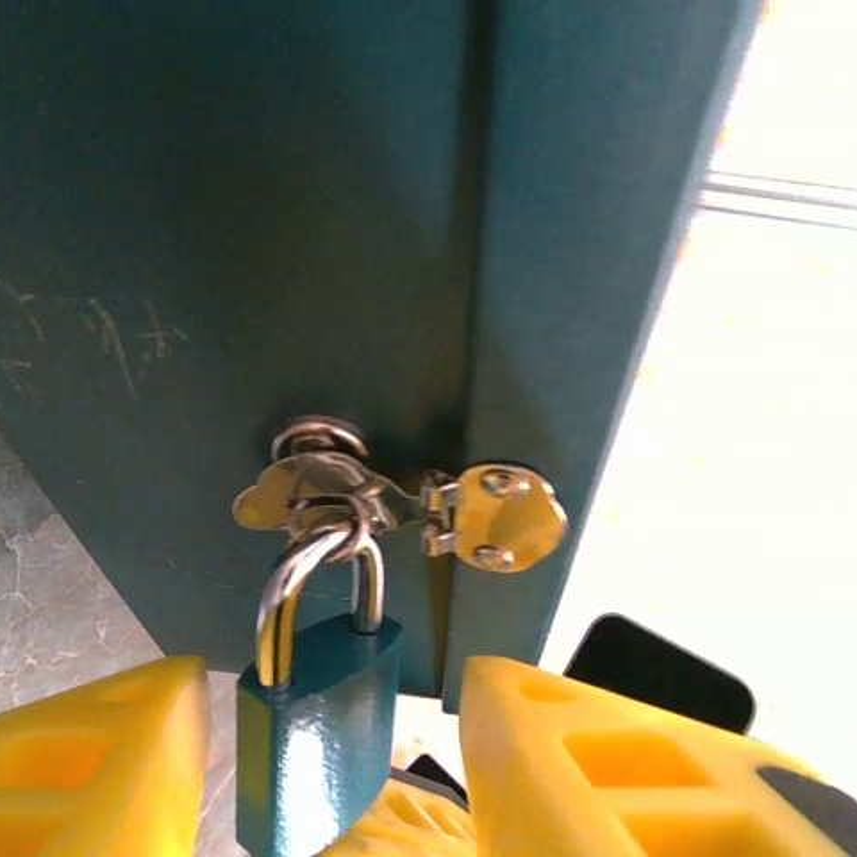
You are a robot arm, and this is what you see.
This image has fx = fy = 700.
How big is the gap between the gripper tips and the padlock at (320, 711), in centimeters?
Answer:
1.3 cm
